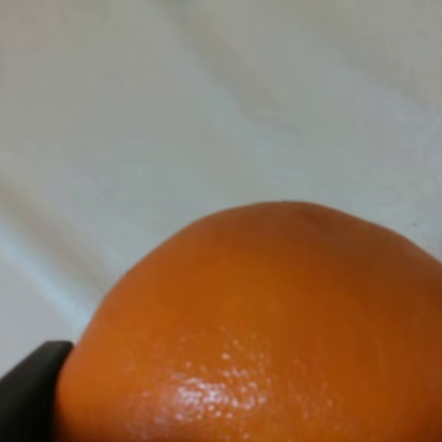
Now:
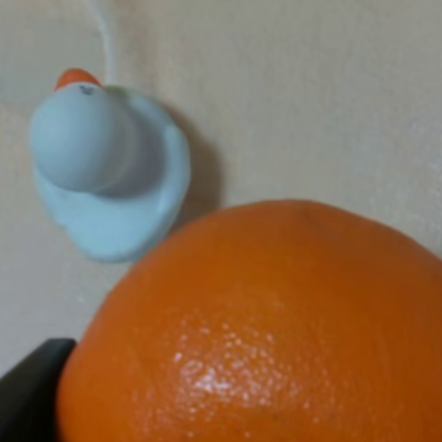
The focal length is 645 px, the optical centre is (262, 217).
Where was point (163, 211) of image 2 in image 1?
out of view
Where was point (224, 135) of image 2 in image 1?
out of view
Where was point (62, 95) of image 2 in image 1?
out of view
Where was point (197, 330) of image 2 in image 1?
moved
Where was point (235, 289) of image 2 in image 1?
moved
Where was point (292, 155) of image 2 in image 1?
out of view
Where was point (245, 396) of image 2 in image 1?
moved
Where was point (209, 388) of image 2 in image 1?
moved
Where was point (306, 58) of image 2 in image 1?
out of view
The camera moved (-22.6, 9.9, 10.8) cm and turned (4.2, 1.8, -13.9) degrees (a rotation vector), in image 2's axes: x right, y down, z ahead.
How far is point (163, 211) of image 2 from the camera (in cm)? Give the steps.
Same point in image 1: out of view, so can't triangulate
Estimated depth ≈ 18.5 cm
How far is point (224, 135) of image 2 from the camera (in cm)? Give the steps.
Same point in image 1: out of view, so can't triangulate
Estimated depth ≈ 20.0 cm
